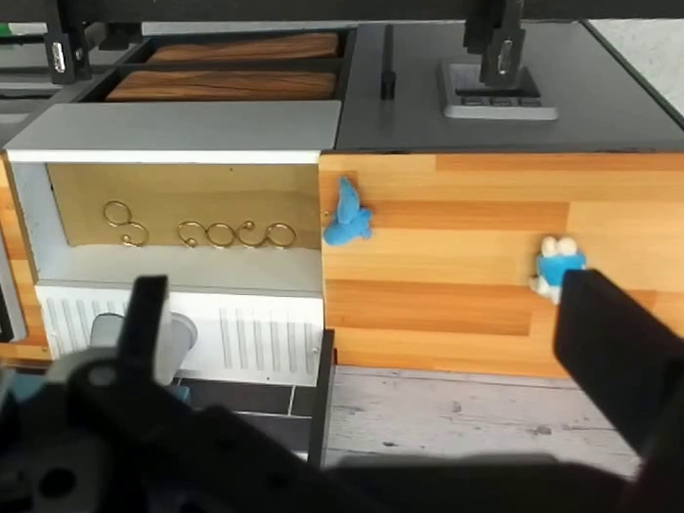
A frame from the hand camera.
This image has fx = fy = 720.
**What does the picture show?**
A dark gripper is seen over what looks like a toy kitchen, with a wooden surface holding two small toys, a white compartment with gold hooks and a grey top.

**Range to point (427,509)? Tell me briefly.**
It's about 90 mm away.

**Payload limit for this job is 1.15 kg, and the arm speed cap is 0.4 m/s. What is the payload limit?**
The payload limit is 1.15 kg.

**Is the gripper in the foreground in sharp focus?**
No, the dark gripper parts in the foreground look blurry.

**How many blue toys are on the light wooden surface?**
There are two toys with blue on the light wooden surface.

